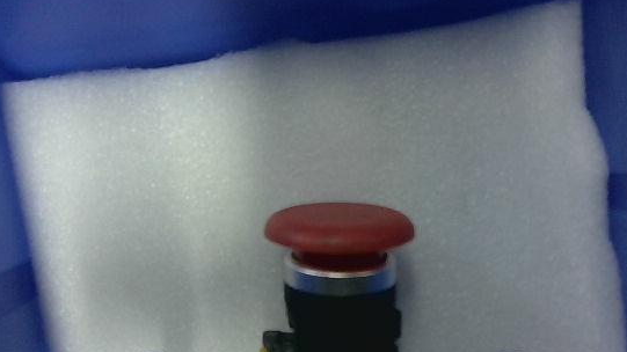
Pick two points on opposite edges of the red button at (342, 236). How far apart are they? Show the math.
Actual span ≈ 3.8 cm
Endpoints: (267, 236), (414, 236)
Span in pixels = 414 - 267 = 147 px
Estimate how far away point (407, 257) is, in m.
0.160
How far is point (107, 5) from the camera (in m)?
0.136
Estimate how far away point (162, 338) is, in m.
0.161
